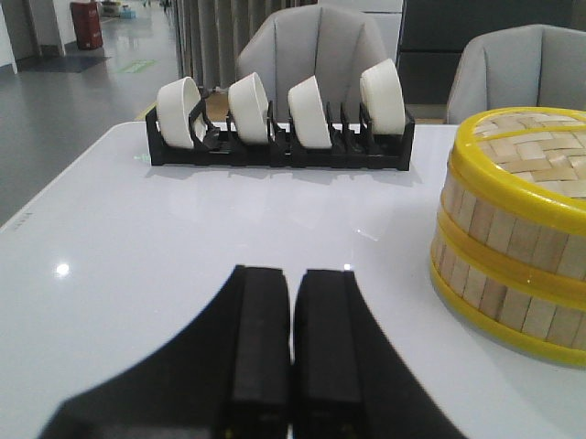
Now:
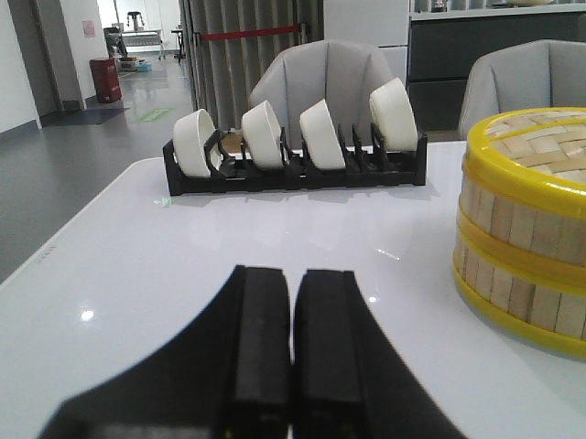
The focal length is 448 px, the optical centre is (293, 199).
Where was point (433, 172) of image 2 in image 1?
[417, 157]
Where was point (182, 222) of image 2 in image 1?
[163, 195]
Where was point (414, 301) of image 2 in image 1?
[389, 291]
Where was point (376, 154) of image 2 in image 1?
[363, 134]
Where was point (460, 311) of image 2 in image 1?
[433, 304]
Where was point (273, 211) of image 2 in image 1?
[256, 188]
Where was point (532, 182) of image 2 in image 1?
[514, 190]
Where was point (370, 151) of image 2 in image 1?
[357, 130]
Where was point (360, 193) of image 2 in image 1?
[344, 174]
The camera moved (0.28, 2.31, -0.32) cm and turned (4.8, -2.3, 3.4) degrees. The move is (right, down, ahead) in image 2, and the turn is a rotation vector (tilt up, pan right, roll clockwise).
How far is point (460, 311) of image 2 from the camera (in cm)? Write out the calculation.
Match in image 1: (433, 304)
Lens distortion: small
Corrected for the turn = (433, 304) rotated by (-4.8, 2.3, -3.4) degrees = (464, 337)
Shift in y = 337 − 311 = 26 px
Pixels from centre = 337 − 199 = 138 px
Depth = (focal length × move down − pixels from centre × move ahead) / shift = (448 × 2.31 − 138 × (-0.32)) / 26 = (1034.88 − (-44.16)) / 26 = 1079.04 / 26 = 41.5 cm
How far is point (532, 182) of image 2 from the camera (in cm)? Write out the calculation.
Match in image 1: (514, 190)
Lens distortion: small
Corrected for the turn = (514, 190) rotated by (-4.8, 2.3, -3.4) degrees = (537, 214)
Shift in y = 214 − 182 = 32 px
Pixels from centre = 214 − 199 = 15 px
Depth = (focal length × move down − pixels from centre × move ahead) / shift = (448 × 2.31 − 15 × (-0.32)) / 32 = (1034.88 − (-4.8)) / 32 = 1039.68 / 32 = 32.5 cm
